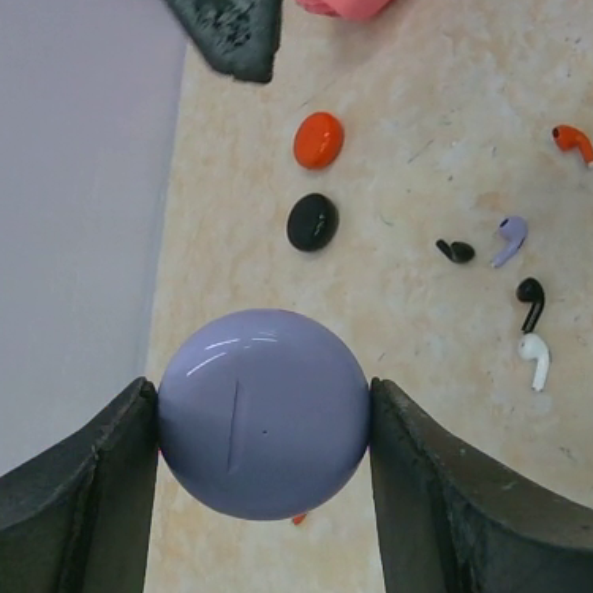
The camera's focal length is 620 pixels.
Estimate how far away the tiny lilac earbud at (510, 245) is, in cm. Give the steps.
Actual span ≈ 2.7 cm
Edge pixels: (507, 262), (515, 217)
Apparent span = sqrt((515 - 507)^2 + (262 - 217)^2) = 46 px
Distance = focal length * actual span / apparent span = 620 * 2.7 / 46 = 36.4 cm
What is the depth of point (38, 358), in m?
0.638
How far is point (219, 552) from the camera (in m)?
0.533
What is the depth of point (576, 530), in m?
0.065
